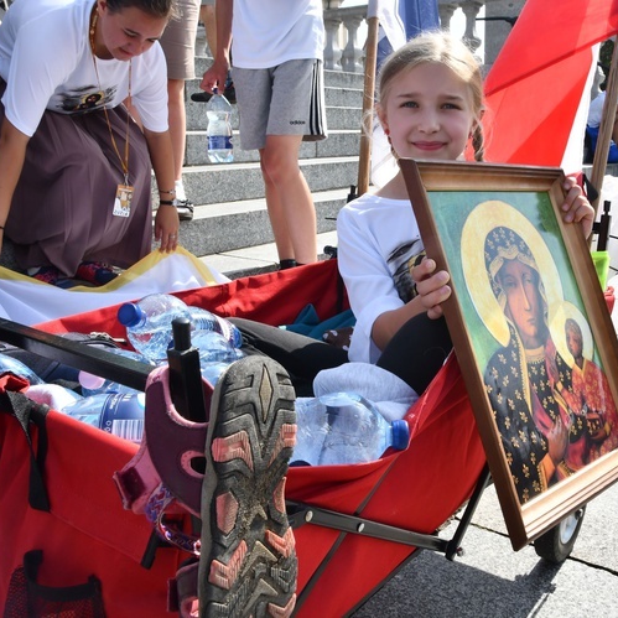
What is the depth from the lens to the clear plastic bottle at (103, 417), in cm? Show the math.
Edge pixels: (61, 411), (144, 417)
Actual size across the view ≈ 16.2 cm
Size in pixels = √((144 - 61)² + (417 - 411)²) = 83 px
Focal length ≈ 750 px
Distance from the camera = focal length × actual size / size in pixels = 750 × 16.2 / 83 = 146.4 cm
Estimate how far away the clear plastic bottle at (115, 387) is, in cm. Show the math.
Edge pixels: (77, 377), (153, 365)
Actual size across the view ≈ 18.2 cm
Size in pixels = √((153 - 77)² + (377 - 365)²) = 77 px
Distance from the camera = focal length × actual size / size in pixels = 750 × 18.2 / 77 = 177.3 cm
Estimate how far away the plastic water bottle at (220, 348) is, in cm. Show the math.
Edge pixels: (198, 351), (241, 351)
Actual size across the view ≈ 12.0 cm
Size in pixels = 241 - 198 = 43 px
Distance from the camera = focal length × actual size / size in pixels = 750 × 12.0 / 43 = 209.3 cm
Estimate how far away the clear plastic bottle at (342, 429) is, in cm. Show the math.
Edge pixels: (296, 429), (409, 429)
Actual size across the view ≈ 22.2 cm
Size in pixels = 409 - 296 = 113 px
Distance from the camera = focal length × actual size / size in pixels = 750 × 22.2 / 113 = 147.3 cm
